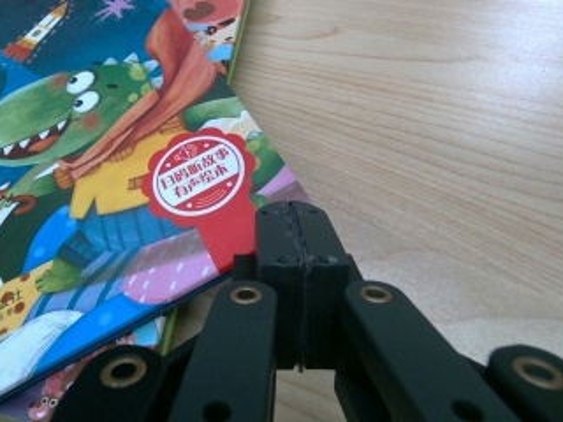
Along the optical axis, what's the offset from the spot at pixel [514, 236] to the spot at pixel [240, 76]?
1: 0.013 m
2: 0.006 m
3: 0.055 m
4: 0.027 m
3
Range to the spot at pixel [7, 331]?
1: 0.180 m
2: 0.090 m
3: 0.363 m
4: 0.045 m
2
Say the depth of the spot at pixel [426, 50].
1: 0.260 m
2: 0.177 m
2
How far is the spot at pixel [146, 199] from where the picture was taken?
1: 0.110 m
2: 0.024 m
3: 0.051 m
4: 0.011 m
1
